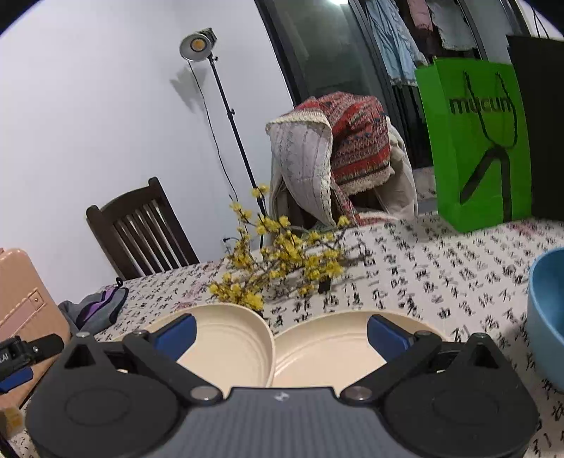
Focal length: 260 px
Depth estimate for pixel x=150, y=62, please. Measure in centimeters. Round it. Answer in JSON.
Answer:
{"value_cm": 103}
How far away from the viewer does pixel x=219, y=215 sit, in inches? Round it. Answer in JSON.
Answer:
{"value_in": 63}
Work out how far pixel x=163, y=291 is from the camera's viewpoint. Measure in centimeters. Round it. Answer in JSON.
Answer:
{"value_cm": 50}
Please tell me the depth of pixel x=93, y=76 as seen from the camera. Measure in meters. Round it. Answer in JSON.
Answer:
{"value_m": 0.66}
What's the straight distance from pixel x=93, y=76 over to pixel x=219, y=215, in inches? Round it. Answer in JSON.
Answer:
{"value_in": 44}
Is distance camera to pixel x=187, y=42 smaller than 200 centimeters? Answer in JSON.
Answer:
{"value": true}
